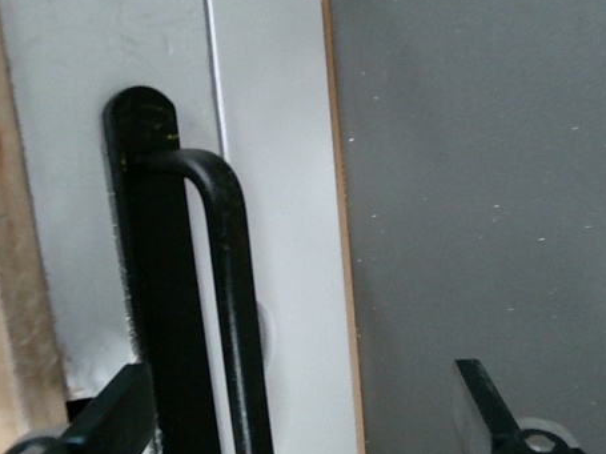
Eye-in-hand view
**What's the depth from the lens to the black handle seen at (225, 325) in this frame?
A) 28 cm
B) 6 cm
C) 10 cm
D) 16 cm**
D

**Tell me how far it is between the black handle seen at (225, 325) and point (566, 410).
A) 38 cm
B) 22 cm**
B

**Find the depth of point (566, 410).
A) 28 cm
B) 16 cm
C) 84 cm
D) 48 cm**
A

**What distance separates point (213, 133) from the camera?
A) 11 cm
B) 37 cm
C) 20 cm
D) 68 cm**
C

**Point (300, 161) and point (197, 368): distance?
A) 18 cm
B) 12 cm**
B

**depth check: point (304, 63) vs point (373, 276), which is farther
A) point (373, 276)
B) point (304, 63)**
A

